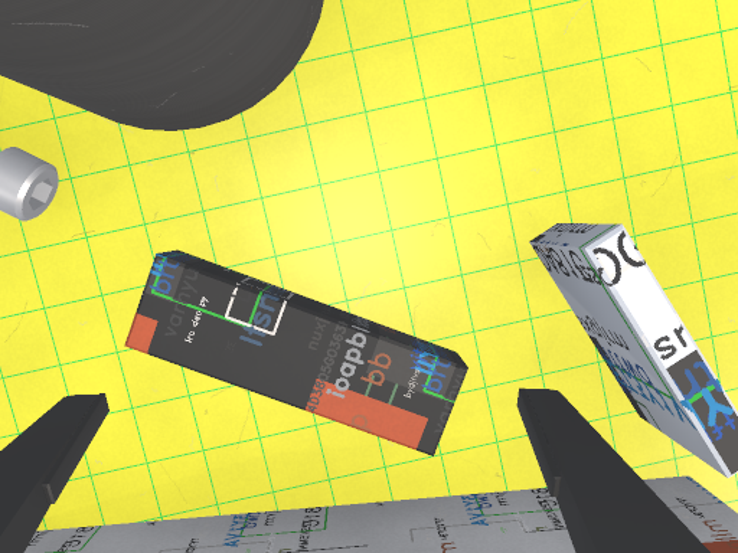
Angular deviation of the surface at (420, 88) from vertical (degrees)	90 deg
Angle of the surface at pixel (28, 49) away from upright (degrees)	0 deg
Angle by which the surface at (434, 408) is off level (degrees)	0 deg
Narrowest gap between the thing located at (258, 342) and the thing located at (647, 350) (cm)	3.1 centimetres
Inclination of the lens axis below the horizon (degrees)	85 deg
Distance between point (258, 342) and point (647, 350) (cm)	8.4 centimetres
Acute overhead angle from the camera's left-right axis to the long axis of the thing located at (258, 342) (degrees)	20 deg
